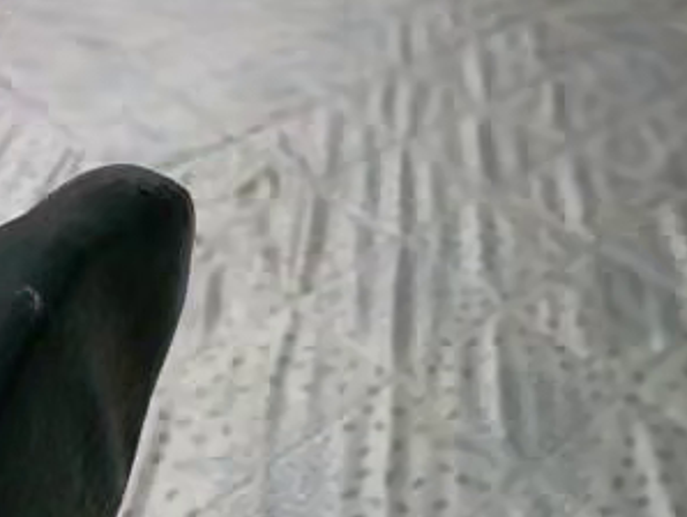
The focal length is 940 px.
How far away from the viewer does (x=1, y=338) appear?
0.227ft

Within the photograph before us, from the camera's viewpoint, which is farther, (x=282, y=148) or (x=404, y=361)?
(x=282, y=148)

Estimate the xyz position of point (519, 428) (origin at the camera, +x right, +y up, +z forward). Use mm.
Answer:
(102, -97, 545)

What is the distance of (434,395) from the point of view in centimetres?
56.6

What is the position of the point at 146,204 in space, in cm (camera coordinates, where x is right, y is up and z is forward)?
(-1.9, 0.5, 9.4)

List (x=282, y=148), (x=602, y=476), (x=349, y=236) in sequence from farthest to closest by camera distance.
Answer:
(x=282, y=148) → (x=349, y=236) → (x=602, y=476)

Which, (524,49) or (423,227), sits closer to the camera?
(423,227)

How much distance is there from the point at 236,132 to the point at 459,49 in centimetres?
24.7

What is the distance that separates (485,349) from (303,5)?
1.719ft

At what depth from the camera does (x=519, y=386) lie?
0.570 meters

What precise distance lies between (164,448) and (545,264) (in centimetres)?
28.0

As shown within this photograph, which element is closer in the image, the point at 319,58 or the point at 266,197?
the point at 266,197

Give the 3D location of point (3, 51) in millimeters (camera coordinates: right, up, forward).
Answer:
(-329, 201, 927)

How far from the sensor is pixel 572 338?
59.9 centimetres

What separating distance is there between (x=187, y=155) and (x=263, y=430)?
0.973 ft

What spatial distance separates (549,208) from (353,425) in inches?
9.80

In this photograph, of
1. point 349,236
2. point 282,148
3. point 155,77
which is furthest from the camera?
point 155,77

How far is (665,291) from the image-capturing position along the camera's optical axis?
62.8cm

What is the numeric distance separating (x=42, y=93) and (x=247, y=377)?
412mm

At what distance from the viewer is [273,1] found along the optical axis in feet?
3.269

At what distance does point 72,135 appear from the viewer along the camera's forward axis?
80.7 centimetres

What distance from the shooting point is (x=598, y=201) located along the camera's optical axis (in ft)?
2.324

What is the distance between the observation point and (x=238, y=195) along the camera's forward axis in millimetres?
729
